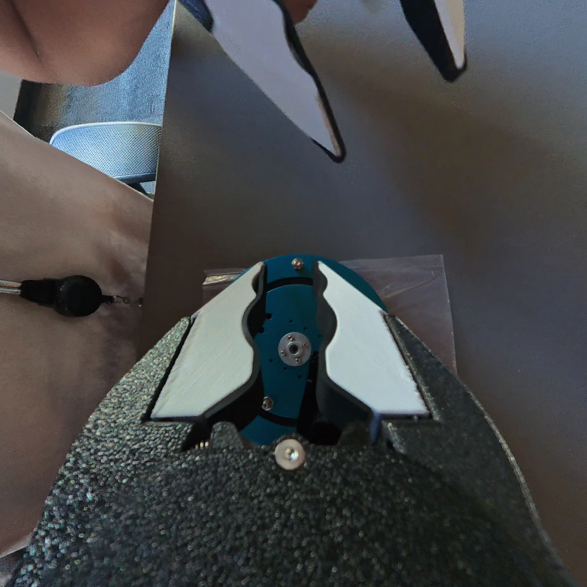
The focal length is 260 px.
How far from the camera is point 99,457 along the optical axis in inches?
2.16

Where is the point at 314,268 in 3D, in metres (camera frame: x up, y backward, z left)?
(0.013, -0.130, -0.010)

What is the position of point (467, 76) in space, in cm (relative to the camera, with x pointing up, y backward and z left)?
(17.1, -20.0, -13.6)

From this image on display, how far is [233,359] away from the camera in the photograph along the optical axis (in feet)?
0.25

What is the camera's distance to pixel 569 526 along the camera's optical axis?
0.490ft

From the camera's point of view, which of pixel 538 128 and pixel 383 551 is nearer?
pixel 383 551

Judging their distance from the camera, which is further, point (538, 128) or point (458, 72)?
point (538, 128)

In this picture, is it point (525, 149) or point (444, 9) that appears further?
point (525, 149)

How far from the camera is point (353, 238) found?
0.19 meters

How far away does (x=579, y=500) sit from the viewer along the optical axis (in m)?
0.15

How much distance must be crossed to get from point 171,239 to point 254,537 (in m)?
0.21

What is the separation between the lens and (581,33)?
194mm

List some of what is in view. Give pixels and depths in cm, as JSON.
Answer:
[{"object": "chair", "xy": [113, 150], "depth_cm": 36.5}]

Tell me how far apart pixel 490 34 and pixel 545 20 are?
0.04 m

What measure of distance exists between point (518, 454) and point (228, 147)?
0.30m

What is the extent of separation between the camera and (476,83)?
199 millimetres

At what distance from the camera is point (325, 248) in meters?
0.19

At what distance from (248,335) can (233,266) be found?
0.12m
